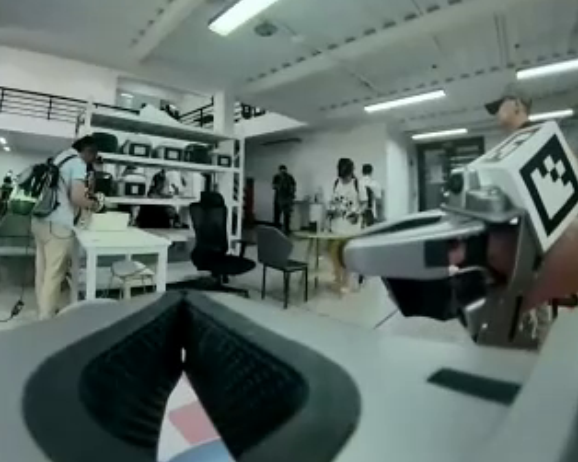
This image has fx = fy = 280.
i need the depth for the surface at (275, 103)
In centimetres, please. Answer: Close to 457.7 centimetres.
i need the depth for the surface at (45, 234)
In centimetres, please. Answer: I'd estimate 144.4 centimetres.
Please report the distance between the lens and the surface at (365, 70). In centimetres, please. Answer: Somewhere near 372.5 centimetres.
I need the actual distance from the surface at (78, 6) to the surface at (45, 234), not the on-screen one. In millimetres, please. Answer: Approximately 2241 millimetres.
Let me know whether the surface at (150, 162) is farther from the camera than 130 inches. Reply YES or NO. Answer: NO
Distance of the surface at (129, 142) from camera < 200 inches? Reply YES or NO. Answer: YES
